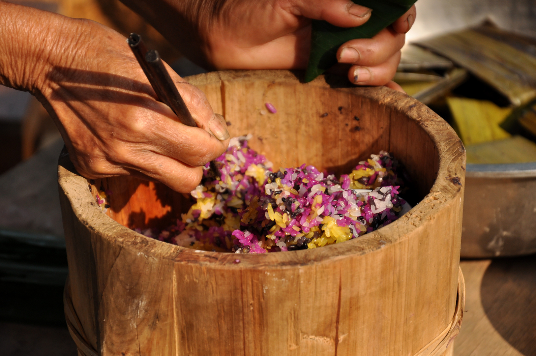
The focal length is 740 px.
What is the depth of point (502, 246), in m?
0.768
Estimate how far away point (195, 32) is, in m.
0.754
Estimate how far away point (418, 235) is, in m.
0.520
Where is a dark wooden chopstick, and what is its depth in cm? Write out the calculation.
Location: (164, 86)
Edges: (131, 33), (220, 176)
Size in the image = √((220 − 131)² + (176 − 33)²) = 168 px
Real size ≈ 11.5 cm
Depth = focal length × real size / size in the image = 740 × 11.5 / 168 = 50.7 cm
